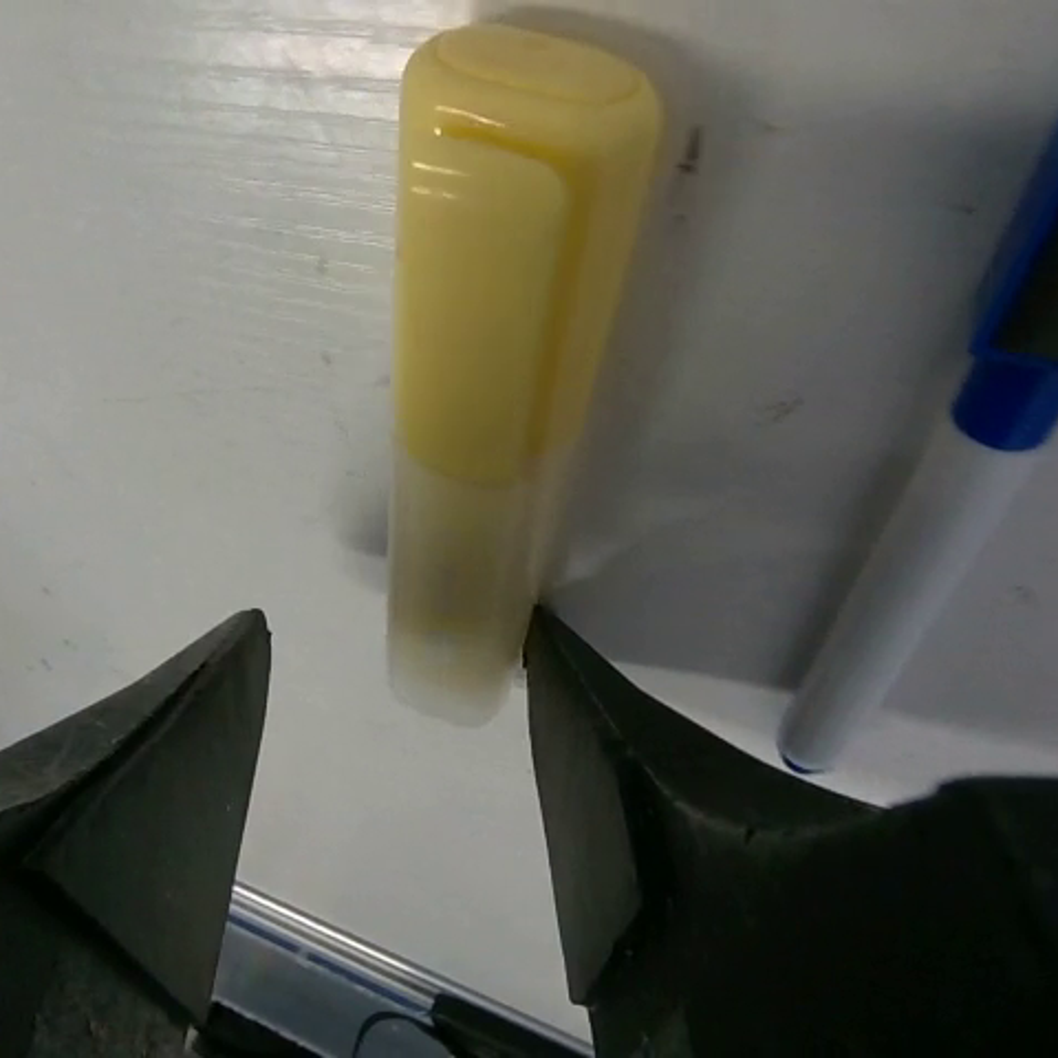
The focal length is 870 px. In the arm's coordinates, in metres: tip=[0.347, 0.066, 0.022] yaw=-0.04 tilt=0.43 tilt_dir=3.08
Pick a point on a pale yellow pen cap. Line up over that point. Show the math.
Pale yellow pen cap: at (527, 131)
Where the gripper would land: (393, 632)
Error right in the image ≈ 0.018 m
Error up in the image ≈ 0.093 m
Image right, in the arm's axes = (cos(yaw), sin(yaw)) = (cos(-0.04), sin(-0.04)) = (0.999, -0.040)
Image up, in the arm's axes = (-sin(yaw), cos(yaw)) = (0.040, 0.999)
Move = error right * image right + error up * image up = 0.018 * (0.999, -0.040) + 0.093 * (0.040, 0.999) = (0.022, 0.092) m
Target = tip + move = (0.347, 0.066) + (0.022, 0.092) = (0.369, 0.158) m
Distance to move = sqrt(0.022^2 + 0.092^2) = 0.095 m
Lined up before moving (within 0.02 m)? 0.095 >= 0.02, so no
